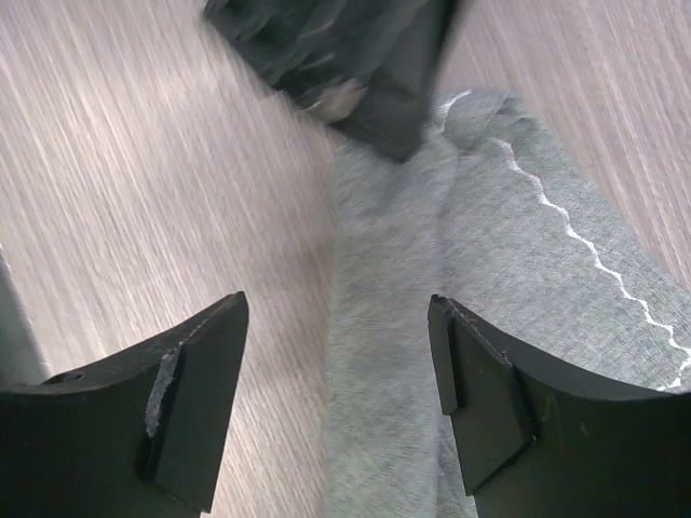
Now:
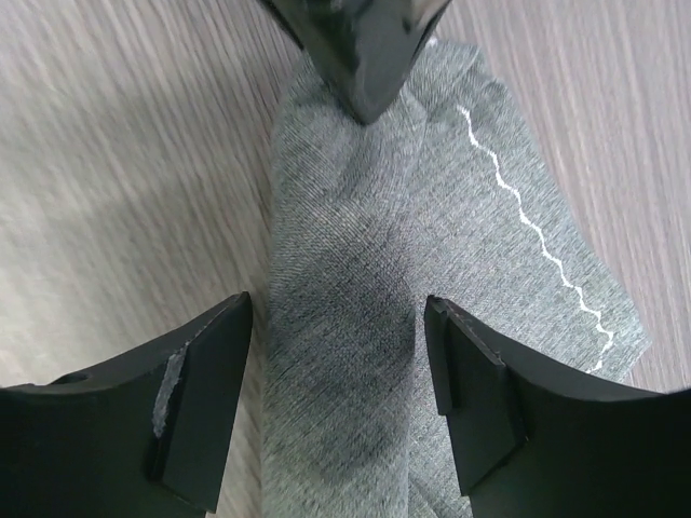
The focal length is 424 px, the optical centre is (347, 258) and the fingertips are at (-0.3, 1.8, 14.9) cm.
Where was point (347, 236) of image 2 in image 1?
[381, 240]
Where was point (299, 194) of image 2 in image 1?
[349, 212]
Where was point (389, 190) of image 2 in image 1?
[416, 207]
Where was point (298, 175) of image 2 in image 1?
[348, 198]
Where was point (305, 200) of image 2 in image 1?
[353, 215]
